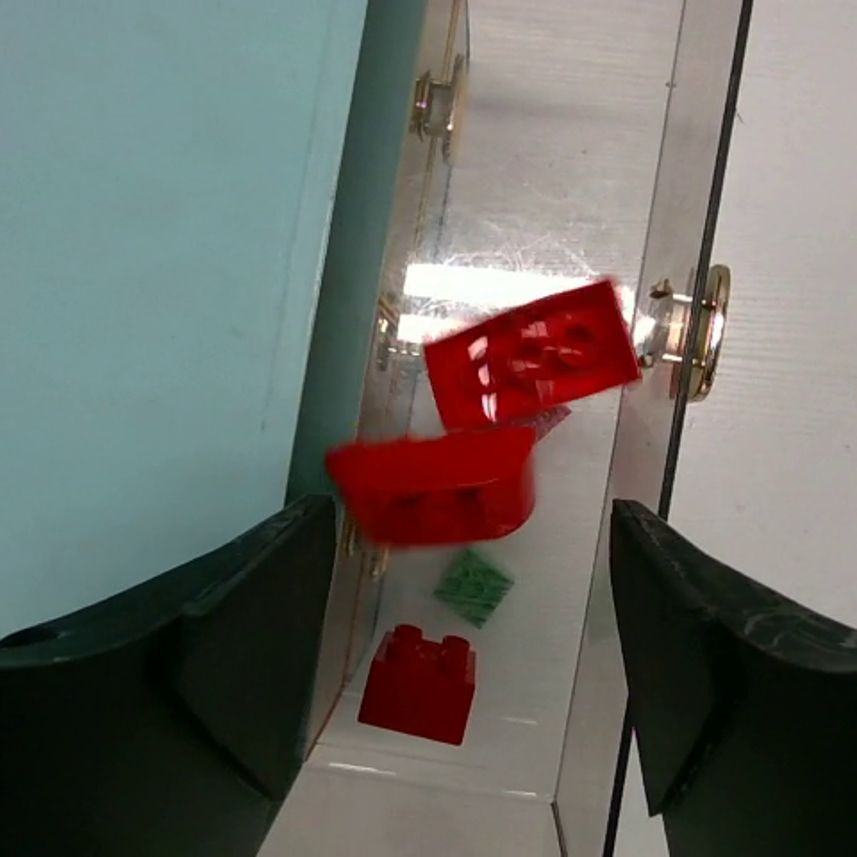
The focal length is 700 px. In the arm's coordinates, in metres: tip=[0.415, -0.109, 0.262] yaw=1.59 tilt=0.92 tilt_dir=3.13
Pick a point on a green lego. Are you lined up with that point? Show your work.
Green lego: pixel (474, 588)
Going straight down, the gripper lands at: (468, 506)
Offset right in the picture ≈ 0.004 m
Offset up in the picture ≈ -0.061 m
Picture right, in the arm's axes = (cos(yaw), sin(yaw)) = (cos(1.59), sin(1.59)) = (-0.019, 1.000)
Picture up, in the arm's axes = (-sin(yaw), cos(yaw)) = (-1.000, -0.019)
Move = offset right * picture right + offset up * picture up = 0.004 * (-0.019, 1.000) + (-0.061) * (-1.000, -0.019) = (0.061, 0.005) m
Goal = tip + move = (0.415, -0.109) + (0.061, 0.005) = (0.476, -0.104) m
Distance to move = sqrt(0.061^2 + 0.005^2) = 0.061 m
Lined up (within 0.02 m)? 0.061 >= 0.02, so no
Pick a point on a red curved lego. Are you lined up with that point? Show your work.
Red curved lego: pixel (549, 352)
Going straight down, the gripper lands at: (468, 506)
Offset right in the picture ≈ 0.024 m
Offset up in the picture ≈ 0.044 m
Picture right, in the arm's axes = (cos(yaw), sin(yaw)) = (cos(1.59), sin(1.59)) = (-0.019, 1.000)
Picture up, in the arm's axes = (-sin(yaw), cos(yaw)) = (-1.000, -0.019)
Move = offset right * picture right + offset up * picture up = 0.024 * (-0.019, 1.000) + 0.044 * (-1.000, -0.019) = (-0.044, 0.023) m
Goal = tip + move = (0.415, -0.109) + (-0.044, 0.023) = (0.371, -0.086) m
Distance to move = sqrt((-0.044)^2 + 0.023^2) = 0.050 m
Lined up (within 0.02 m)? 0.050 >= 0.02, so no
